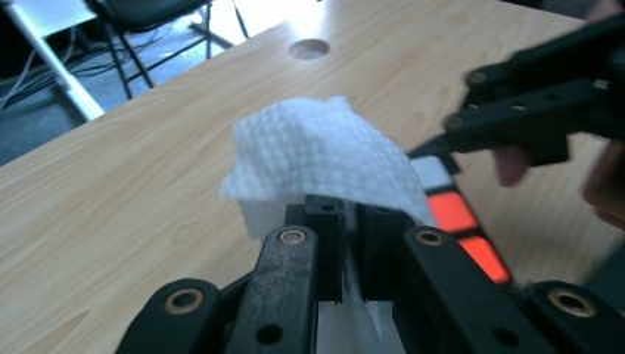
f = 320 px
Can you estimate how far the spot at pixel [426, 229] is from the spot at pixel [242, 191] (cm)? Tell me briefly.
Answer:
The spot at pixel [242, 191] and the spot at pixel [426, 229] are 5.7 centimetres apart.
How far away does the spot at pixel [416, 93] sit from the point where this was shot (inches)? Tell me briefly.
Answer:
From the lens, the spot at pixel [416, 93] is about 12.4 inches away.
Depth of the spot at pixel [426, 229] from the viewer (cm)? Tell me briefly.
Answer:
In camera coordinates, the spot at pixel [426, 229] has a depth of 7.5 centimetres.
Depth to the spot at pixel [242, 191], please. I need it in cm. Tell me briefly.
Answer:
Looking through the camera, the spot at pixel [242, 191] is about 10.3 centimetres away.
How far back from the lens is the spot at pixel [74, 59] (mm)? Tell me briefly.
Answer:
The estimated depth of the spot at pixel [74, 59] from the camera is 1614 millimetres.
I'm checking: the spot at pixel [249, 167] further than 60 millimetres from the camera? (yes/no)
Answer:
Yes.
